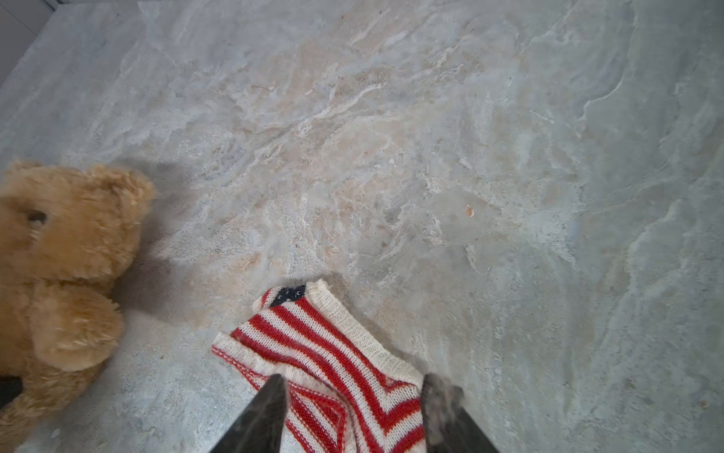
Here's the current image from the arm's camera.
Question: Would a gripper entering from the left border of the photo reach the teddy bear sooner than one entering from the right border?
Answer: yes

Question: If the gripper sweeps from the far right of the camera view to the far left, does it pass the teddy bear before or after passing its current position?
Answer: after

